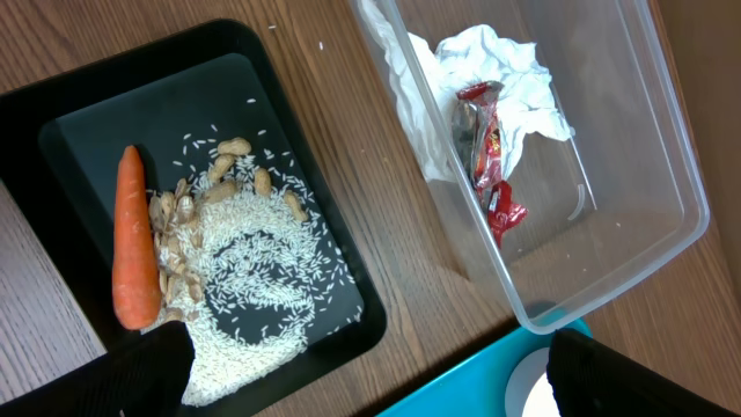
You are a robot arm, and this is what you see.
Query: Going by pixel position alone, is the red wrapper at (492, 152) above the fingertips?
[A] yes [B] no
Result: A
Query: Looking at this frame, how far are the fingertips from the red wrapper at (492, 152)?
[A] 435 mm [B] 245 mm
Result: B
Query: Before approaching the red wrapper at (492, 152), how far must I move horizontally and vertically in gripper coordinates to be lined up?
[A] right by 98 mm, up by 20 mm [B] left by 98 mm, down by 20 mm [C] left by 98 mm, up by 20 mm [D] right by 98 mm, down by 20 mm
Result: D
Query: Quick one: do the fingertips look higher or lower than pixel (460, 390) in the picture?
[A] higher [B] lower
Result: A
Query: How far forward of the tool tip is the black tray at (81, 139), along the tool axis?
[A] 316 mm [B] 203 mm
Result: B
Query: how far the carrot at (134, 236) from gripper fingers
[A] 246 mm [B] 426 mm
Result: A
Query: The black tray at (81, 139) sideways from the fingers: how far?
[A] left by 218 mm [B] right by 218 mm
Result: A
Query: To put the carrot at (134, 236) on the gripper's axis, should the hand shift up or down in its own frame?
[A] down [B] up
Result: A
